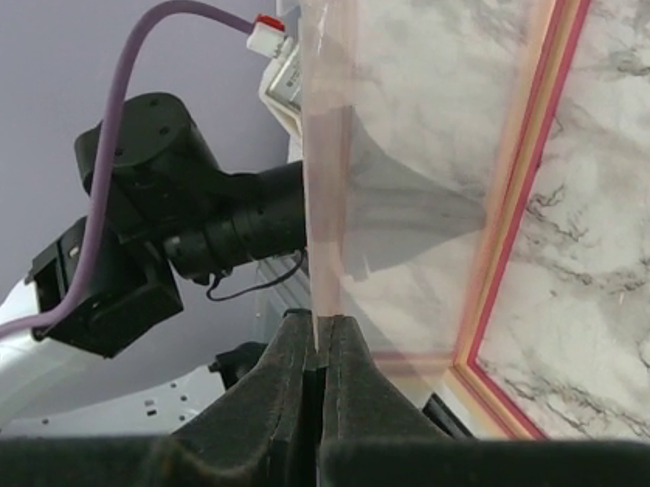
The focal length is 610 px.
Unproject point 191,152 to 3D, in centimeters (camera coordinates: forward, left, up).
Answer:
(34.6, 7.5, 5.1)

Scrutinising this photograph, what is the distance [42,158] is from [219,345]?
368 mm

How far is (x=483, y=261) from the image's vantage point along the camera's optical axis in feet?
1.414

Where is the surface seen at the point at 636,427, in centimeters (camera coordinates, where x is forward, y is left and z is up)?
(34.1, -18.0, -10.6)

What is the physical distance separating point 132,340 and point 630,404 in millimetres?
311

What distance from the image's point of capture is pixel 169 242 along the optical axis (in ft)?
1.291

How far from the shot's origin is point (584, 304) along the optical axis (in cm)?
36.9

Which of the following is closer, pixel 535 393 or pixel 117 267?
pixel 117 267

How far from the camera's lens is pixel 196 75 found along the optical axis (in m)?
0.721

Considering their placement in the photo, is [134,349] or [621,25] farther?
[134,349]

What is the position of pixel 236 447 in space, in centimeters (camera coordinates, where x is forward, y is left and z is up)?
(7.1, 1.0, -2.4)

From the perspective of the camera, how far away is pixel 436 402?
0.517 metres

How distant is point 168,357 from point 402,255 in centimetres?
57.3

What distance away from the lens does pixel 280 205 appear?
15.28 inches

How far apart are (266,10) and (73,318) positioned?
18.69 inches

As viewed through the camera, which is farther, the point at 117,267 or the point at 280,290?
the point at 280,290

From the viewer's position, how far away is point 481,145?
407mm

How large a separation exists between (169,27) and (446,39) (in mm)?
398

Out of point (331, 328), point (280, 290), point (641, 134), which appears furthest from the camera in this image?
point (280, 290)

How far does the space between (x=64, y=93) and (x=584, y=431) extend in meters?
0.606

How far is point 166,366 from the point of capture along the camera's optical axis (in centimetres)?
89.6

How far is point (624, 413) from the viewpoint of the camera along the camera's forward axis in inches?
13.72

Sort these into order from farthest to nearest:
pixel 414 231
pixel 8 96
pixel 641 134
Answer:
pixel 8 96
pixel 414 231
pixel 641 134
